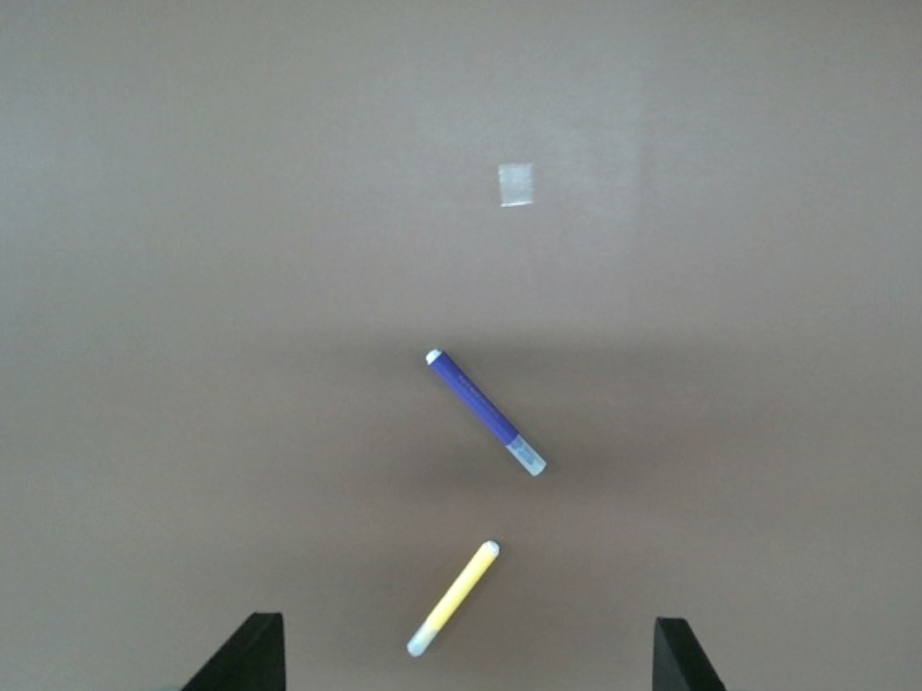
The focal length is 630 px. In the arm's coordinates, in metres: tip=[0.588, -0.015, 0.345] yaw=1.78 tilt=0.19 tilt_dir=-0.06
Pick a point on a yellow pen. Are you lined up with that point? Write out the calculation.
Yellow pen: pixel (452, 598)
Spot straight below the gripper: (519, 355)
Error right in the image ≈ -0.061 m
Error up in the image ≈ -0.215 m
Image right, in the arm's axes = (cos(yaw), sin(yaw)) = (cos(1.78), sin(1.78)) = (-0.208, 0.978)
Image up, in the arm's axes = (-sin(yaw), cos(yaw)) = (-0.978, -0.208)
Move = error right × image right + error up × image up = -0.061 × (-0.208, 0.978) + (-0.215) × (-0.978, -0.208) = (0.223, -0.015) m
New position = tip + move = (0.588, -0.015) + (0.223, -0.015) = (0.811, -0.030) m
Distance to move = √(0.223² + (-0.015)²) = 0.224 m
Lined up (within 0.02 m)? 0.224 ≥ 0.02, so no
